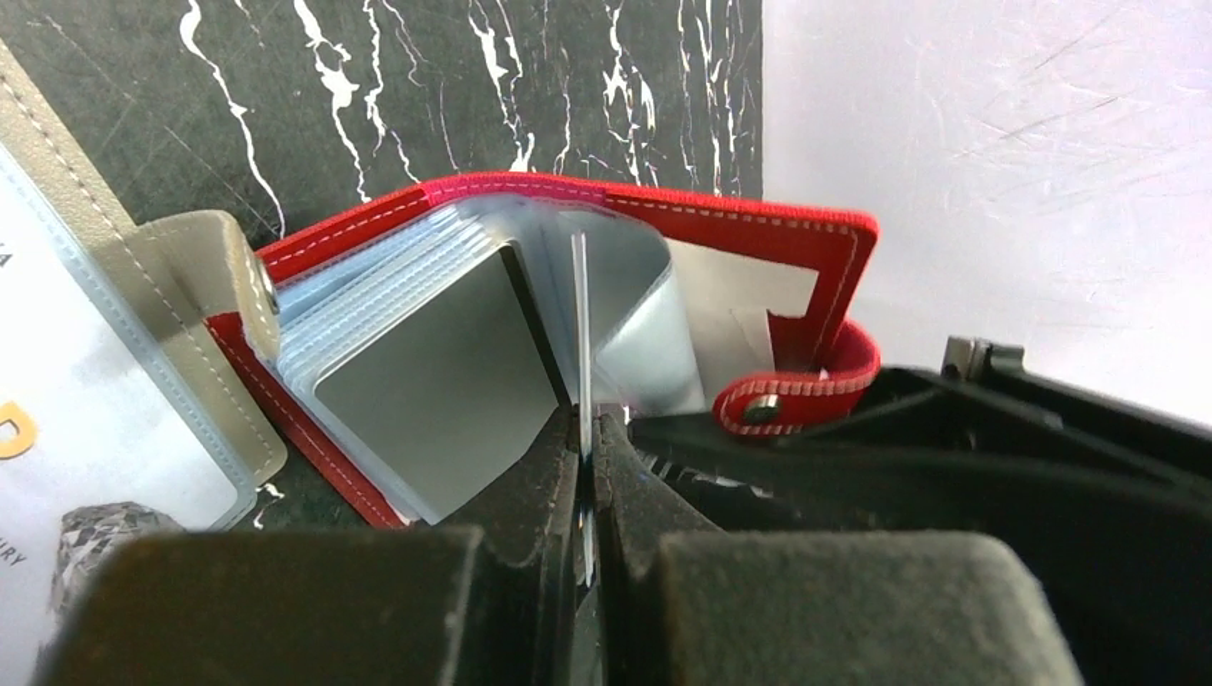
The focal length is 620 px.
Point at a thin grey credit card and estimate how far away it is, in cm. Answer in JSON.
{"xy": [448, 393], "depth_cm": 14.8}
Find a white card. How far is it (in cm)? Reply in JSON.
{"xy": [112, 475], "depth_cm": 11.3}
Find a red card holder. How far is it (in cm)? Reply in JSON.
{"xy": [813, 239], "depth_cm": 13.5}
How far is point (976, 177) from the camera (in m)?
0.48
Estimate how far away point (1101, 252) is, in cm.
47.2
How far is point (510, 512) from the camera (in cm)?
8.4
